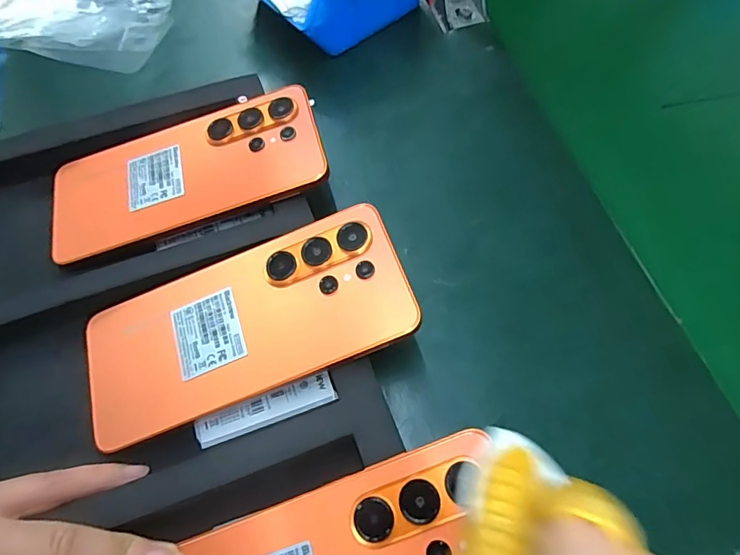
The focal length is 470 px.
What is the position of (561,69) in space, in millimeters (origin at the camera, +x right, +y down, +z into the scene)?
(717, -778, 1781)

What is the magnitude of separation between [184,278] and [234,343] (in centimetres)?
5.1

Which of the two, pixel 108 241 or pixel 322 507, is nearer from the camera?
pixel 322 507

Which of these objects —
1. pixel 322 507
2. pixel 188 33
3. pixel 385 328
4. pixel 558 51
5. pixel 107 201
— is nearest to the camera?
pixel 322 507

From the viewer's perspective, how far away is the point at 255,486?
0.718 feet

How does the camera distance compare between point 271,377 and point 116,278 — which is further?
point 116,278

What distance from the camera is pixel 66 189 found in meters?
0.296

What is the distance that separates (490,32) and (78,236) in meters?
0.339

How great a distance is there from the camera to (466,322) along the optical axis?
10.79 inches

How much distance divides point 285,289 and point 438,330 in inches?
3.60

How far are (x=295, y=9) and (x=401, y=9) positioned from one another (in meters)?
0.104

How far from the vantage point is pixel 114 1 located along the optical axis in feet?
1.377

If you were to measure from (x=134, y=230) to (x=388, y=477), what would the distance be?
7.75 inches

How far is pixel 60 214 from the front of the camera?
288 mm

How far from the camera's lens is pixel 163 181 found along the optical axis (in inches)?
11.25

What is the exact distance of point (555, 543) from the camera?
0.120 m

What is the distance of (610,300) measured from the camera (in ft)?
0.888

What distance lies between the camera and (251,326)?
23.9cm

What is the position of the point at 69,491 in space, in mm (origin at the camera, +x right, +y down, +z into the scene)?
(-132, 94, 208)

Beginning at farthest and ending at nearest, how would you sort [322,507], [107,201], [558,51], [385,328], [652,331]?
[558,51] → [107,201] → [652,331] → [385,328] → [322,507]

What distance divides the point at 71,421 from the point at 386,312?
0.555 ft

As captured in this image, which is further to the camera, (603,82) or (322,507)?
(603,82)

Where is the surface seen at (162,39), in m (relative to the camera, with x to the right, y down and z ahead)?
(-0.176, -0.202, 0.402)
